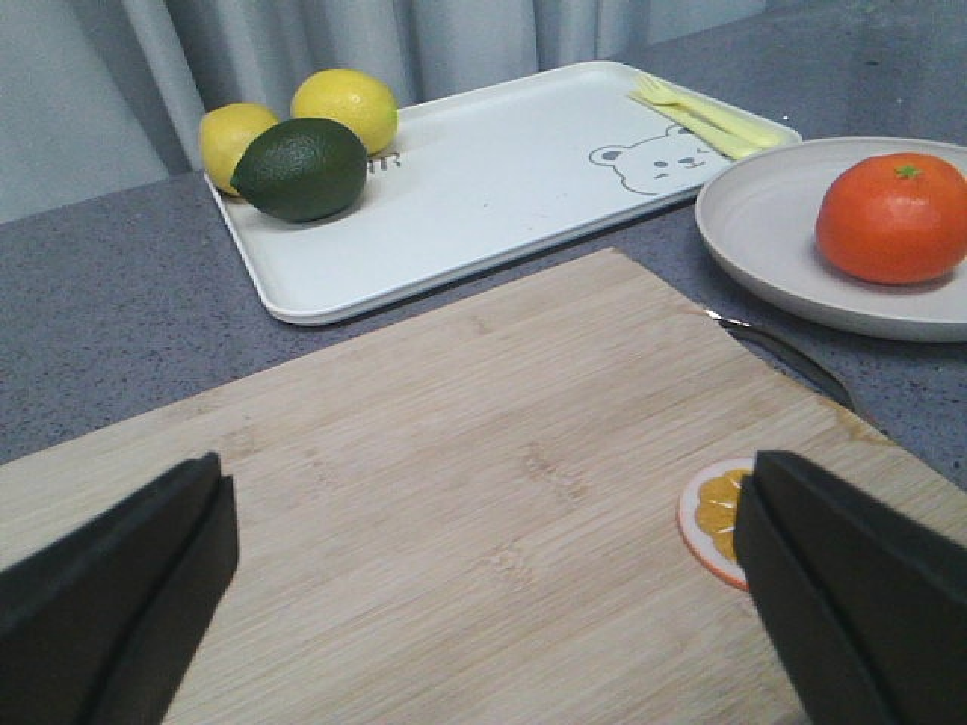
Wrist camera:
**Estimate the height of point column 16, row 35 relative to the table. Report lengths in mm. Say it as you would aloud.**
One hundred eighteen millimetres.

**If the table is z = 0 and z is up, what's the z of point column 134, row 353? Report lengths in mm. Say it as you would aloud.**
Zero millimetres.

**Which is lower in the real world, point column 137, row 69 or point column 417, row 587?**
Point column 417, row 587.

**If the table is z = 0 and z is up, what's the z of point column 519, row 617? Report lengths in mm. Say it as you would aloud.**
Sixteen millimetres.

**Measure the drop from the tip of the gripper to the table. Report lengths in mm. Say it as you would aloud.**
One hundred thirty-six millimetres.

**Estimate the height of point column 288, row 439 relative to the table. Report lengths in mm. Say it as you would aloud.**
Fifteen millimetres.

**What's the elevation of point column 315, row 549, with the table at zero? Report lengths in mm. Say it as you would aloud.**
Fifteen millimetres.

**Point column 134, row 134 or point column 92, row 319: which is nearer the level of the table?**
Point column 92, row 319.

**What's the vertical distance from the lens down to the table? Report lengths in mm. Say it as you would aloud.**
Two hundred thirty-two millimetres.

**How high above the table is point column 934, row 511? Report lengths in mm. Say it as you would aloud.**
Seventeen millimetres.

